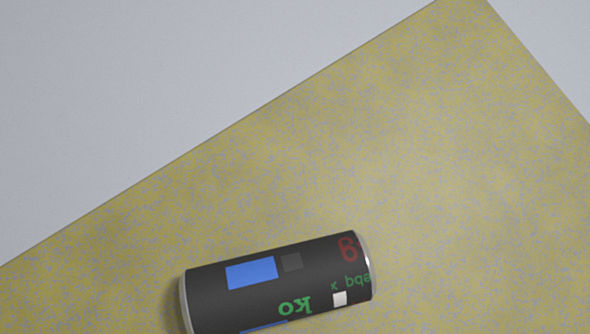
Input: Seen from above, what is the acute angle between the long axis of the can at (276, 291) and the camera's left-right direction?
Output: 14 degrees
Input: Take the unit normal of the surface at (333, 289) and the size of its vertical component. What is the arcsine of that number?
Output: 64 degrees
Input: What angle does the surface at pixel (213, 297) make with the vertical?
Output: 83 degrees
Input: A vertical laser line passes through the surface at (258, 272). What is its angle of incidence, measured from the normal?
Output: 27 degrees
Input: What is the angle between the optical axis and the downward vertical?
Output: 14 degrees
